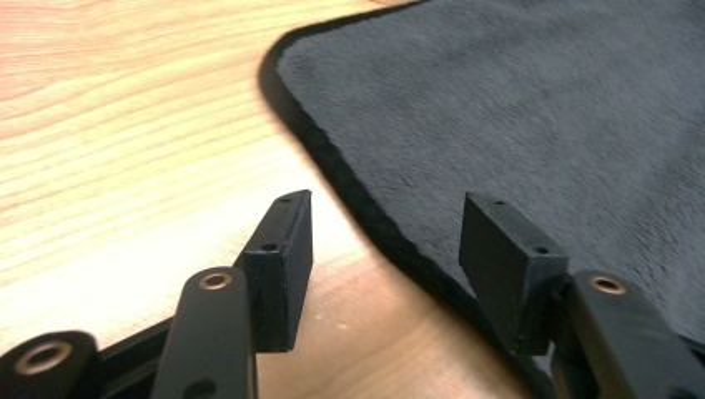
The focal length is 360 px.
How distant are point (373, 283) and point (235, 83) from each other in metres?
0.103

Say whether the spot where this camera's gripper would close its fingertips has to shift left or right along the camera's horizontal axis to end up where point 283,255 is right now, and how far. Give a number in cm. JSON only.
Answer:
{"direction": "left", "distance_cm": 2.3}

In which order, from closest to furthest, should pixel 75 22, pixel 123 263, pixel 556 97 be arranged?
pixel 123 263, pixel 75 22, pixel 556 97

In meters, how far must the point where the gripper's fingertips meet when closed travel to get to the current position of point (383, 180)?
0.032

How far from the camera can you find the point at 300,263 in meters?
0.084

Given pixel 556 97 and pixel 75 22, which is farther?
pixel 556 97

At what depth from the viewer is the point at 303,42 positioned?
6.98 inches

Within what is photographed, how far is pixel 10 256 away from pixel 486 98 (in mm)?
194

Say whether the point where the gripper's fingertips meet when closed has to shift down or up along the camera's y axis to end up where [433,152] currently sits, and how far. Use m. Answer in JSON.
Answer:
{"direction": "up", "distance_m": 0.028}

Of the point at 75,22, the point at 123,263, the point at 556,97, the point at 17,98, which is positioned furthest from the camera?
the point at 556,97

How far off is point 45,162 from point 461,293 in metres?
0.145

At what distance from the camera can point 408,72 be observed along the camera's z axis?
0.591 feet

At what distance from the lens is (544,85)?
0.643ft

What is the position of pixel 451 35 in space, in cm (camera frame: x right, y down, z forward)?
(5.6, -9.4, 20.5)

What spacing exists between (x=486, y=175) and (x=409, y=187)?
0.118 feet

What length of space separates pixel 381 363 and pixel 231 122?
104 mm

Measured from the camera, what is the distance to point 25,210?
0.363ft

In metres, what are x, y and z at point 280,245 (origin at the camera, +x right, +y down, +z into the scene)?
(-0.015, 0.009, 0.072)

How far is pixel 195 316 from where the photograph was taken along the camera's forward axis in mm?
57

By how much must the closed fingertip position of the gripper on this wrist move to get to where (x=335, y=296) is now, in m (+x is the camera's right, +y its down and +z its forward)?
(-0.015, 0.023, 0.000)

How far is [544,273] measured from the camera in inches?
2.77

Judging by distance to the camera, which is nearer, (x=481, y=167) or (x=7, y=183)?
(x=7, y=183)

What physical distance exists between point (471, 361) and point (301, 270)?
0.064m

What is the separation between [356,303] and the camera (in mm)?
114

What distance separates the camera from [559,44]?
22.3 cm

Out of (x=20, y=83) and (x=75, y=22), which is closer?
(x=20, y=83)

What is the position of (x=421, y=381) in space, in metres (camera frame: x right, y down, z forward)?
(0.020, 0.053, 0.105)
